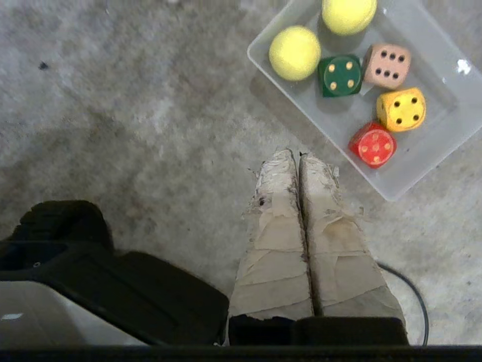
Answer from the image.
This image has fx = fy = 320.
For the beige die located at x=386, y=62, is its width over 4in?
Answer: no
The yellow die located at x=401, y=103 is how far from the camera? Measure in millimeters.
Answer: 400
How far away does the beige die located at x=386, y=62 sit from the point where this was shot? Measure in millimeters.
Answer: 390
